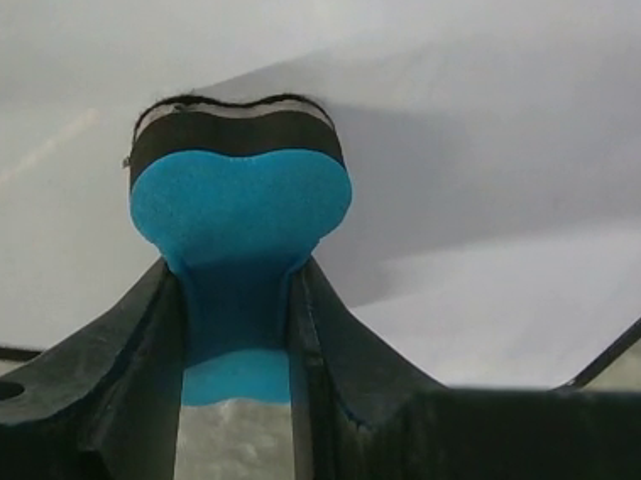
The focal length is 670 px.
- d_depth(point <27, 298>, the eraser at <239, 215>): 4.6 cm.
- point <41, 151> distance from viewpoint: 12.6 cm.
- point <376, 370> → the eraser at <239, 215> length: 4.5 cm.
- point <509, 372> / point <432, 201> distance: 9.4 cm.
